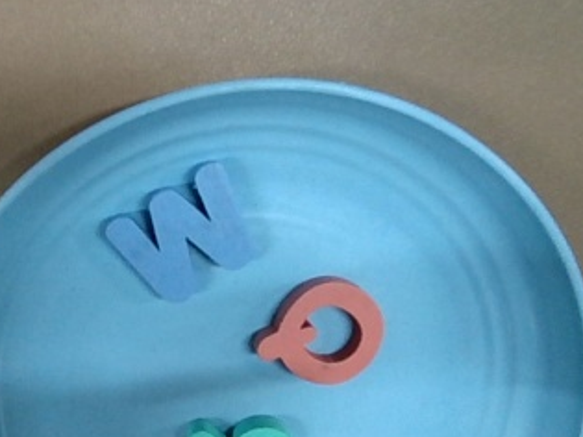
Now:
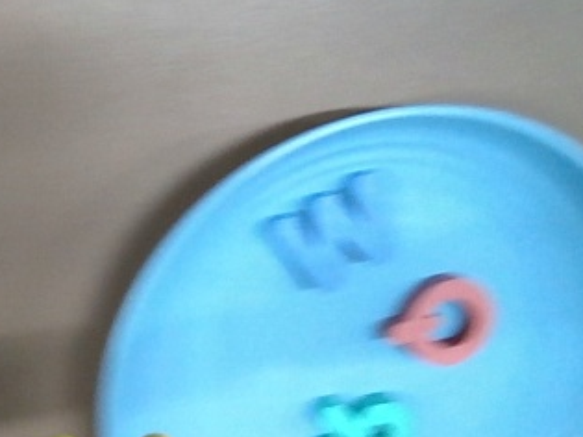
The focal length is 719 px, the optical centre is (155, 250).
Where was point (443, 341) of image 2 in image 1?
[324, 357]
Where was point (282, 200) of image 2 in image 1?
[116, 199]
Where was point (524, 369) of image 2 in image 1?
[432, 389]
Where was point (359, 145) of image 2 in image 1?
[197, 131]
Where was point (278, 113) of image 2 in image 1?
[108, 99]
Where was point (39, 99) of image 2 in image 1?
out of view
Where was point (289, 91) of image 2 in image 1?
[118, 73]
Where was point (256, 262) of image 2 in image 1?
[95, 269]
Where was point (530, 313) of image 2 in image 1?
[433, 324]
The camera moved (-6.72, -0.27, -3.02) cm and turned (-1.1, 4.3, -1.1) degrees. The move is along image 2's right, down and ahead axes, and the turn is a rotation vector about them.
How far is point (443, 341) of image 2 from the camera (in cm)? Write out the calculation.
Match in image 1: (324, 357)
Lens distortion: small
Without the rotation = (324, 357) rotated by (1.1, -4.3, 1.1) degrees = (266, 344)
Disparity in x = 266 - 443 = -177 px
Pixels from centre = 266 - 155 = 111 px
Depth = (focal length × move right - pixels from centre × move ahead) / disparity = (719 × (-6.72) - 111 × (-3.02)) / (-177) = (-4831.68 - (-335.22)) / (-177) = -4496.46 / (-177) = 25.4 cm
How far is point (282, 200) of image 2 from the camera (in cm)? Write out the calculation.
Match in image 1: (116, 199)
Lens distortion: small
Without the rotation = (116, 199) rotated by (1.1, -4.3, 1.1) degrees = (63, 183)
Disparity in x = 63 - 282 = -219 px
Pixels from centre = 63 - 155 = -92 px
Depth = (focal length × move right - pixels from centre × move ahead) / disparity = (719 × (-6.72) - (-92) × (-3.02)) / (-219) = (-4831.68 - 277.84) / (-219) = -5109.52 / (-219) = 23.3 cm
